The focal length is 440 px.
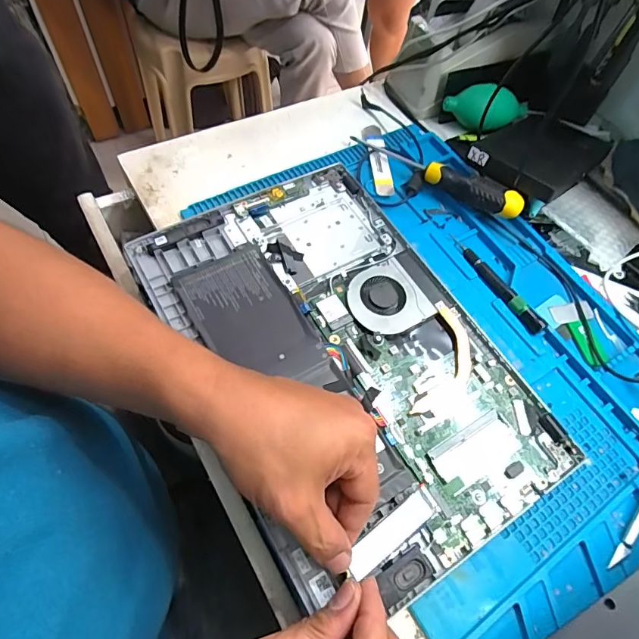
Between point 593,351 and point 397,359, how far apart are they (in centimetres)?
19.2

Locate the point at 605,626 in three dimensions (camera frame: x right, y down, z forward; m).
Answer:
(0.178, 0.192, 0.271)

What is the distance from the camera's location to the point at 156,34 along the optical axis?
1140 mm

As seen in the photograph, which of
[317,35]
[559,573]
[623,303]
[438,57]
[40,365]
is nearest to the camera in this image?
[40,365]

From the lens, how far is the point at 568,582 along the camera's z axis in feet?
1.030

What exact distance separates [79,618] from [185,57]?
115.7 centimetres

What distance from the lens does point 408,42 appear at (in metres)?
0.505

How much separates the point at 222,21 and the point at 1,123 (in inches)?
25.29

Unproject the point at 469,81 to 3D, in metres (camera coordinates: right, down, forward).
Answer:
(0.177, -0.279, 0.512)

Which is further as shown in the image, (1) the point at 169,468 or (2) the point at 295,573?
(1) the point at 169,468

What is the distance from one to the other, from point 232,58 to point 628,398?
1154 mm

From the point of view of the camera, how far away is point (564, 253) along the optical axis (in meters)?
0.471

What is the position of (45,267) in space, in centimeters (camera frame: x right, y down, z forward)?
(-17.5, -3.3, 28.6)

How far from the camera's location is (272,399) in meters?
0.255

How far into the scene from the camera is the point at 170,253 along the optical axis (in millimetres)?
413

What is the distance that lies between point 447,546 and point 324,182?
13.87 inches

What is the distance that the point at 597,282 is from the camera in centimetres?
45.1

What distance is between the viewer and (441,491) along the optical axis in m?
0.321

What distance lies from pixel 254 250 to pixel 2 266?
195mm

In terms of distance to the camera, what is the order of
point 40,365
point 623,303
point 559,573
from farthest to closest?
point 623,303 > point 559,573 > point 40,365

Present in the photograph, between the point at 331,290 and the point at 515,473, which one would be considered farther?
the point at 331,290

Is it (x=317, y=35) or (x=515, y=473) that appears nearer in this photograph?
(x=515, y=473)

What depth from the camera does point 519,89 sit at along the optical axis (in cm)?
57.7
